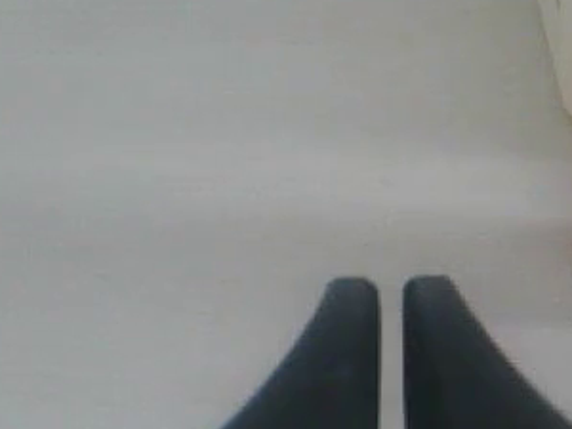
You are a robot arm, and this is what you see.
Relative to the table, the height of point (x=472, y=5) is 0.000 m.
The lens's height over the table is 0.265 m.
